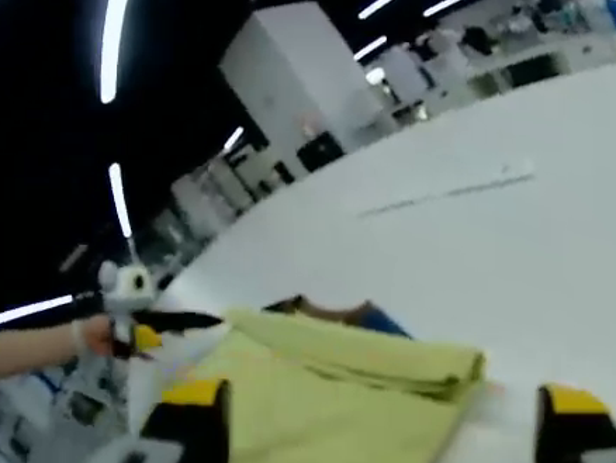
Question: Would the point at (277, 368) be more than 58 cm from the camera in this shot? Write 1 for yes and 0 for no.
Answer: 0

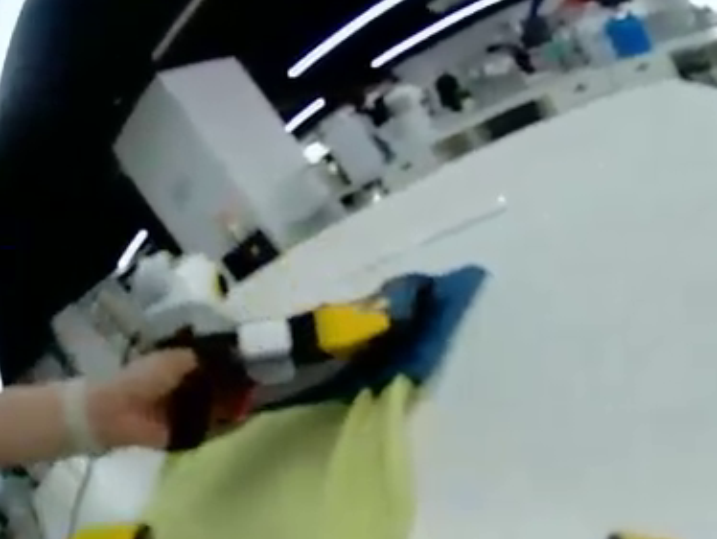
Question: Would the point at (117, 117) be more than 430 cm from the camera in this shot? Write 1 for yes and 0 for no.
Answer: 0

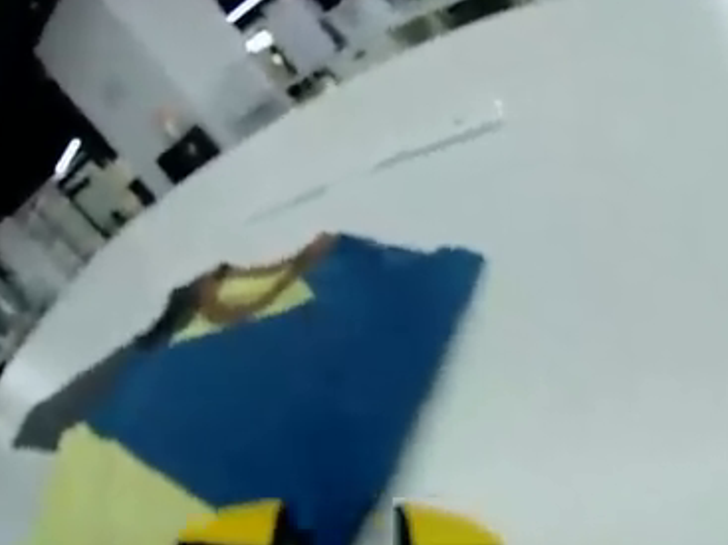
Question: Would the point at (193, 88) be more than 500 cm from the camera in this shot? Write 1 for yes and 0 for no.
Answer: 0

